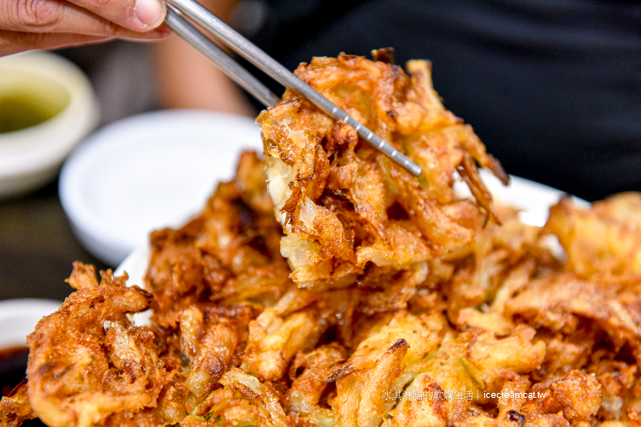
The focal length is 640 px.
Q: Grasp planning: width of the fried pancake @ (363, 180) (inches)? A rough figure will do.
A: Probably around 3 in.
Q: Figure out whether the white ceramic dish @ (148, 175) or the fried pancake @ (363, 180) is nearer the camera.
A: That's the fried pancake.
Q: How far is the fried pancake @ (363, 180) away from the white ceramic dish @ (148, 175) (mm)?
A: 240 mm or so.
